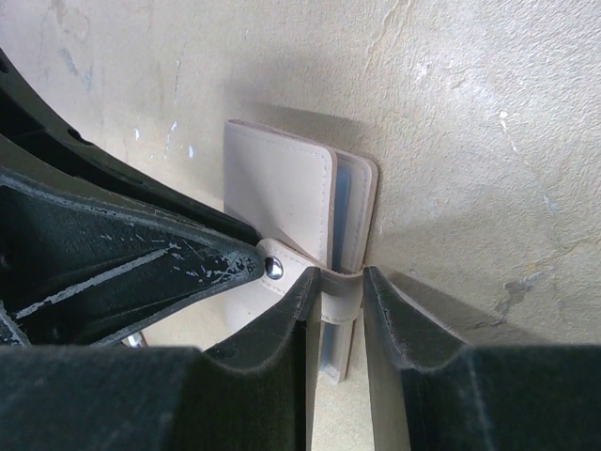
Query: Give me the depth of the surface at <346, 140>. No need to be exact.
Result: 152 millimeters
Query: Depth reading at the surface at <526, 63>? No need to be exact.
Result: 101 millimeters
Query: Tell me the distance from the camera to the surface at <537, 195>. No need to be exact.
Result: 105 millimeters
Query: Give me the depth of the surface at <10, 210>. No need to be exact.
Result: 131 millimeters
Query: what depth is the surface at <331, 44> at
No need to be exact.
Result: 148 millimeters
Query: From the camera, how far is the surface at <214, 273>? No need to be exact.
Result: 156 millimeters
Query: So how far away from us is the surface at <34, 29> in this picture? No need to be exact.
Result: 405 millimeters
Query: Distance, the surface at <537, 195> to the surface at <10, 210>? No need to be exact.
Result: 153 millimeters
